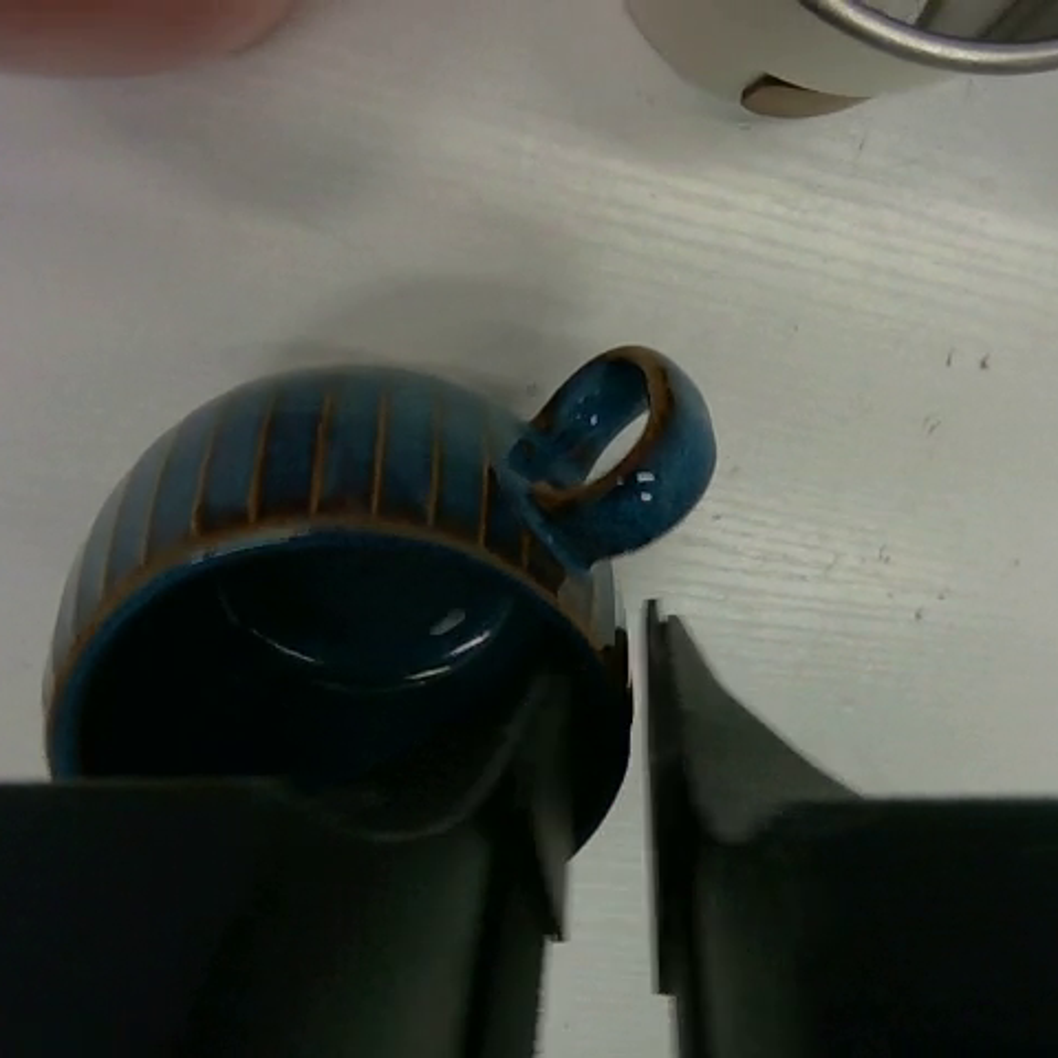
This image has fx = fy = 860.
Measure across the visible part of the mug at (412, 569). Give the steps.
Actual size ≈ 7.4 cm
Opposite edges: (90, 531), (613, 593)
Apparent size = sqrt((613 - 90)^2 + (593 - 531)^2) = 527 px
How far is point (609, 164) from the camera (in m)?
0.16
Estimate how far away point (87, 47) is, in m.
0.14
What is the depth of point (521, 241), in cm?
16.3
